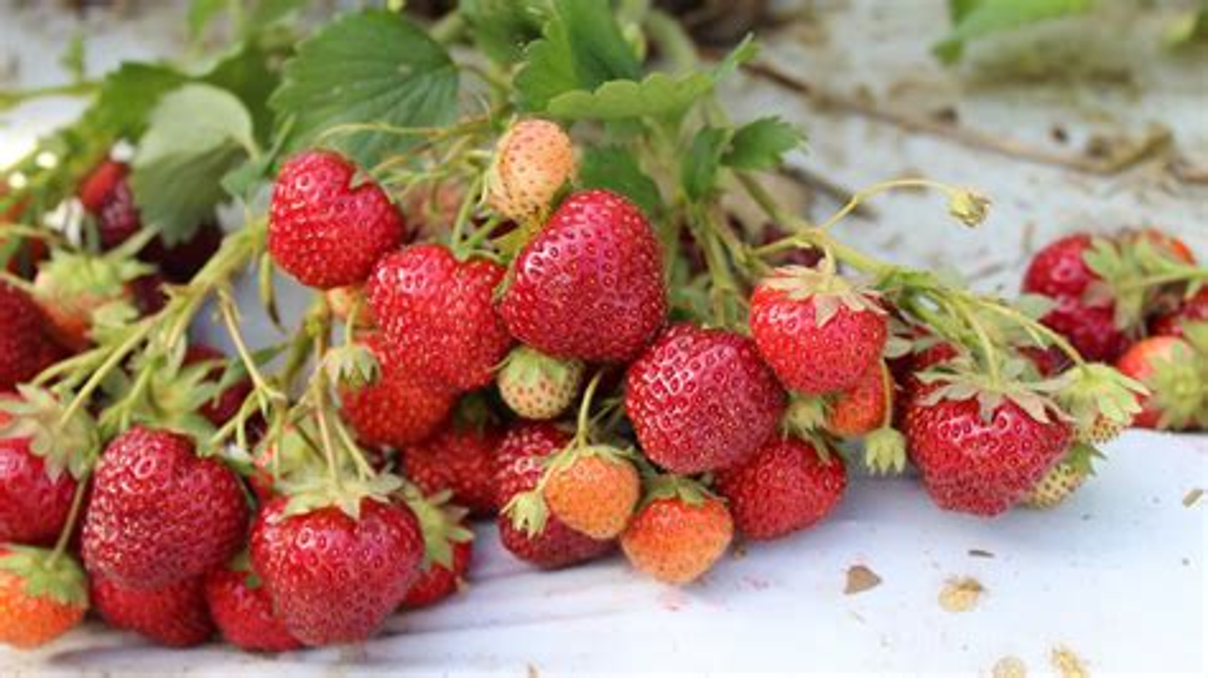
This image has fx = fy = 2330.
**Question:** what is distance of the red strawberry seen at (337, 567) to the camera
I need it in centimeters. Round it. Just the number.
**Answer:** 50

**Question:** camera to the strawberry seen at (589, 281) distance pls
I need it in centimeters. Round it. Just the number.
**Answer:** 48

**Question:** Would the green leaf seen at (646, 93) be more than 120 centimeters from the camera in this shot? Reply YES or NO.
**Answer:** NO

